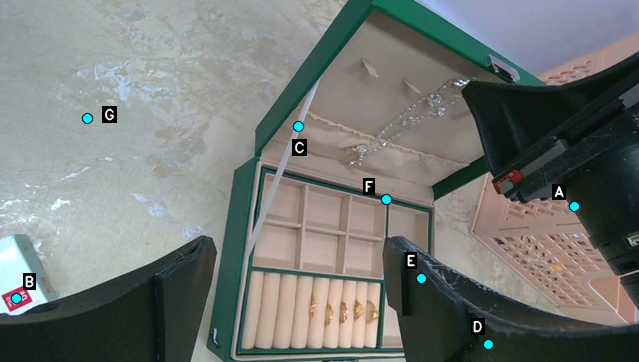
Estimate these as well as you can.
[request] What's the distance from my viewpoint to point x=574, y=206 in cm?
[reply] 19.2 cm.
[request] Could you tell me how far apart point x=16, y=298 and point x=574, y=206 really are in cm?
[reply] 35.1 cm.
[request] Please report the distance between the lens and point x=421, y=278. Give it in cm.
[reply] 10.4 cm.
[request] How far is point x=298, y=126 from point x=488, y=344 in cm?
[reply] 21.0 cm.
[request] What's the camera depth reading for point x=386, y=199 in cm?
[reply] 38.5 cm.
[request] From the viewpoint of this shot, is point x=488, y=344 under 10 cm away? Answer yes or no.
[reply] Yes.
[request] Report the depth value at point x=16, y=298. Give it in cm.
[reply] 23.3 cm.
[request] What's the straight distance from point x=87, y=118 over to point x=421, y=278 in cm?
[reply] 31.6 cm.
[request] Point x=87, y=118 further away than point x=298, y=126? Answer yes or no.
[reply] Yes.
